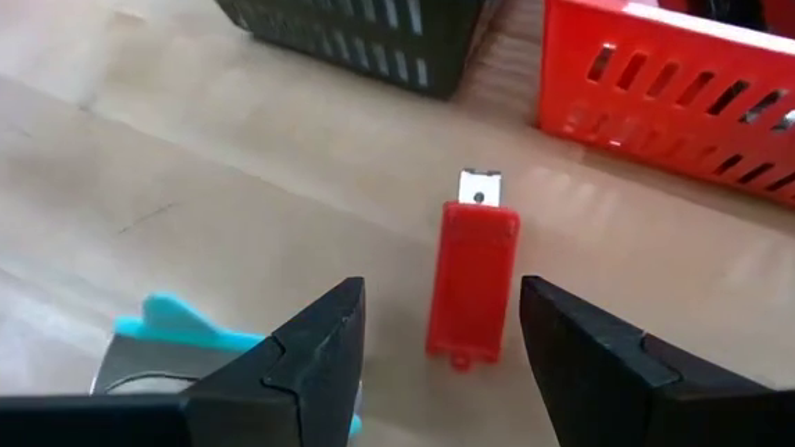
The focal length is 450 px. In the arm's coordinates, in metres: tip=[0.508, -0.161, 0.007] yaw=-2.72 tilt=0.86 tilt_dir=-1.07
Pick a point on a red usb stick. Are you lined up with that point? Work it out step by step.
Red usb stick: at (472, 281)
Spot straight below the gripper: (449, 293)
Gap right in the image ≈ 0.005 m
Gap up in the image ≈ -0.001 m
Image right, in the arm's axes = (cos(yaw), sin(yaw)) = (cos(-2.72), sin(-2.72)) = (-0.912, -0.409)
Image up, in the arm's axes = (-sin(yaw), cos(yaw)) = (0.409, -0.912)
Move = gap right · image right + gap up · image up = 0.005 · (-0.912, -0.409) + (-0.001) · (0.409, -0.912) = (-0.005, -0.001) m
New position = tip + move = (0.508, -0.161) + (-0.005, -0.001) = (0.503, -0.162) m
Distance to move = √((-0.005)² + (-0.001)²) = 0.005 m
Lined up (within 0.02 m)? 0.005 < 0.02, so yes
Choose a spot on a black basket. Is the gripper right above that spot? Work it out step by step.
Black basket: at (357, 29)
Spot straight below the gripper: (449, 293)
Gap right in the image ≈ -0.023 m
Gap up in the image ≈ 0.074 m
Image right, in the arm's axes = (cos(yaw), sin(yaw)) = (cos(-2.72), sin(-2.72)) = (-0.912, -0.409)
Image up, in the arm's axes = (-sin(yaw), cos(yaw)) = (0.409, -0.912)
Move = gap right · image right + gap up · image up = -0.023 · (-0.912, -0.409) + 0.074 · (0.409, -0.912) = (0.051, -0.058) m
New position = tip + move = (0.508, -0.161) + (0.051, -0.058) = (0.559, -0.219) m
Distance to move = √(0.051² + (-0.058)²) = 0.077 m
Lined up (within 0.02 m)? 0.077 ≥ 0.02, so no
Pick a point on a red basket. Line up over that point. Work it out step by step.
Red basket: at (704, 71)
Spot straight below the gripper: (449, 293)
Gap right in the image ≈ 0.057 m
Gap up in the image ≈ 0.037 m
Image right, in the arm's axes = (cos(yaw), sin(yaw)) = (cos(-2.72), sin(-2.72)) = (-0.912, -0.409)
Image up, in the arm's axes = (-sin(yaw), cos(yaw)) = (0.409, -0.912)
Move = gap right · image right + gap up · image up = 0.057 · (-0.912, -0.409) + 0.037 · (0.409, -0.912) = (-0.037, -0.057) m
New position = tip + move = (0.508, -0.161) + (-0.037, -0.057) = (0.471, -0.218) m
Distance to move = √((-0.037)² + (-0.057)²) = 0.068 m
Lined up already (within 0.02 m)? 0.068 ≥ 0.02, so no
